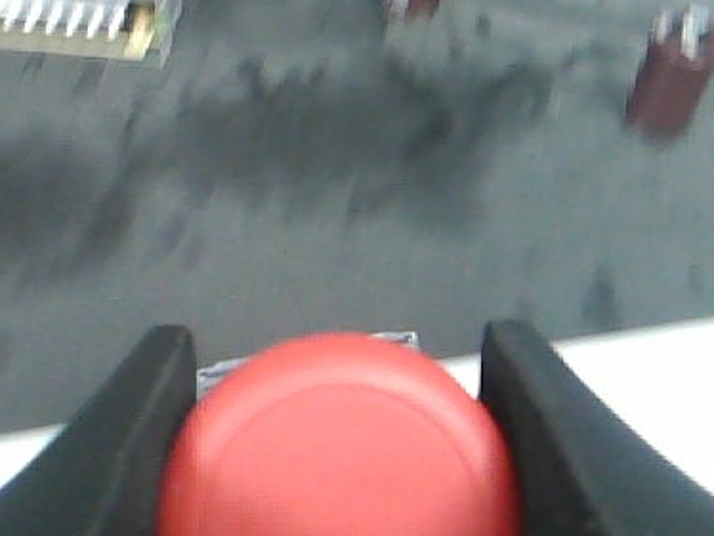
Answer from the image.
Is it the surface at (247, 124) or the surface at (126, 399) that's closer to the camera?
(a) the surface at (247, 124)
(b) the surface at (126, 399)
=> (b) the surface at (126, 399)
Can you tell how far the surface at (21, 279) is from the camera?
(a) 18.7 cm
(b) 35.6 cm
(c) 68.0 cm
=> (b) 35.6 cm
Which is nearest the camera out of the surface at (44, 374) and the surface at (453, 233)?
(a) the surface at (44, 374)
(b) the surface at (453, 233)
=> (a) the surface at (44, 374)
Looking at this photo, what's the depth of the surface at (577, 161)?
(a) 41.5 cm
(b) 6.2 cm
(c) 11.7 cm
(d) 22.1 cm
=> (a) 41.5 cm
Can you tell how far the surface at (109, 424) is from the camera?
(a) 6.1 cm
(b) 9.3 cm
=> (b) 9.3 cm
